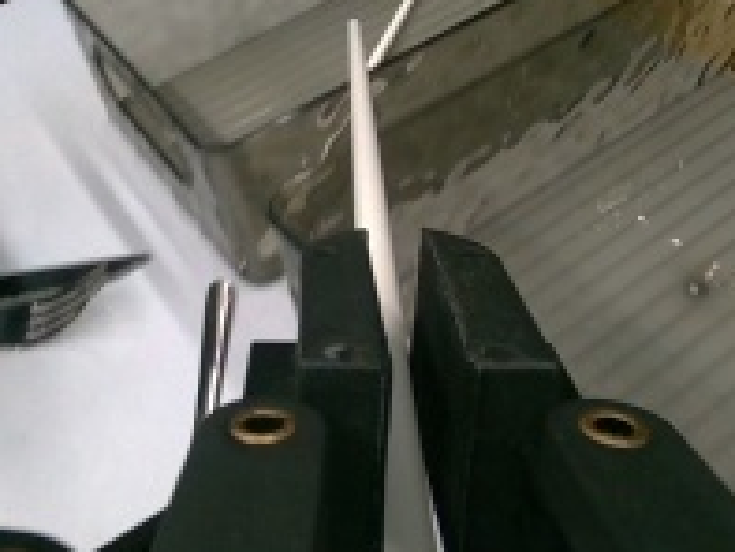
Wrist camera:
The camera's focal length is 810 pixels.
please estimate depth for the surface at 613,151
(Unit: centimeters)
35.5 cm
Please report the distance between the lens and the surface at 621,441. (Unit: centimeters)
6.9 cm
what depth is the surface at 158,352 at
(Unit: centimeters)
31.0 cm
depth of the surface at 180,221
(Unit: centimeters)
35.2 cm
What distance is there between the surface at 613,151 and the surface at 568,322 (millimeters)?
94 mm
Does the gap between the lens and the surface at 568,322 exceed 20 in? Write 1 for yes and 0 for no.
0
